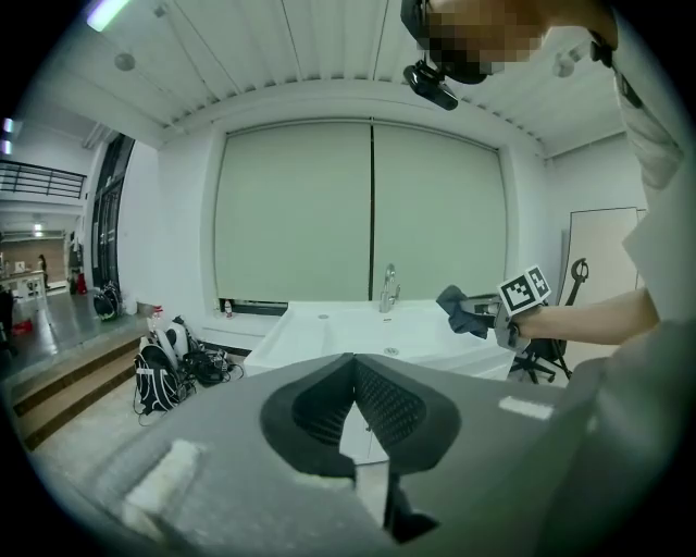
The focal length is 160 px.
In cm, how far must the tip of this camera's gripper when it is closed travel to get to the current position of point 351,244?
142.2

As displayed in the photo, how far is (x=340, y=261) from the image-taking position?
1508mm

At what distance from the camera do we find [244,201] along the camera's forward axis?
4.631 feet

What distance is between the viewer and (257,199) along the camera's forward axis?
55.67 inches

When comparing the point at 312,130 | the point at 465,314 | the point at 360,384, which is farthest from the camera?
the point at 312,130

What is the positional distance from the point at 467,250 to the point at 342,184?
1.44 metres

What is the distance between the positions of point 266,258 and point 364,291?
997 millimetres

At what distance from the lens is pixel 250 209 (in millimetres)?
1424

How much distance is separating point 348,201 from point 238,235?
1142 mm

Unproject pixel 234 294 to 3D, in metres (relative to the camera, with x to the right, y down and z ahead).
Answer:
(-1.208, 0.203, 1.528)

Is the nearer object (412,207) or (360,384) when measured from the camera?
(360,384)

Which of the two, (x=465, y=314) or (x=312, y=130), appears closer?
(x=465, y=314)

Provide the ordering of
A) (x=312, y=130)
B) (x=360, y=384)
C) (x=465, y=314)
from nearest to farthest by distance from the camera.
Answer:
1. (x=360, y=384)
2. (x=465, y=314)
3. (x=312, y=130)

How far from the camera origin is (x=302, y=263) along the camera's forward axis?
1.50 m

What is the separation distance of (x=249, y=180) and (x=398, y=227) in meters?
1.57

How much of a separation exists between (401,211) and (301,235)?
96.5cm

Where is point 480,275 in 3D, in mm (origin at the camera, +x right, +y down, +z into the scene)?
(1459, 7, 1537)

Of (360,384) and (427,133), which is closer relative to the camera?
(360,384)

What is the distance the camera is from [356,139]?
4.448ft

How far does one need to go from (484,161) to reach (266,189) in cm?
246.5

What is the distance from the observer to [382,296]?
30.80 inches

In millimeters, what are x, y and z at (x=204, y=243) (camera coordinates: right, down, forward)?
(-1469, -328, 1349)

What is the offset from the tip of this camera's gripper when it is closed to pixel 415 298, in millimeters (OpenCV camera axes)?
(662, 181, 1446)

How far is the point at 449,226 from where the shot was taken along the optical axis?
1.47 m

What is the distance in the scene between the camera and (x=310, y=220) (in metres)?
1.45

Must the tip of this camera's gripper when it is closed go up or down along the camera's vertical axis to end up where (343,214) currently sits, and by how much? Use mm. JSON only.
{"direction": "up", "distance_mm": 608}

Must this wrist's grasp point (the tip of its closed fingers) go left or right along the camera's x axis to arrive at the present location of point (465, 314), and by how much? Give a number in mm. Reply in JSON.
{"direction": "right", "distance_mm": 267}
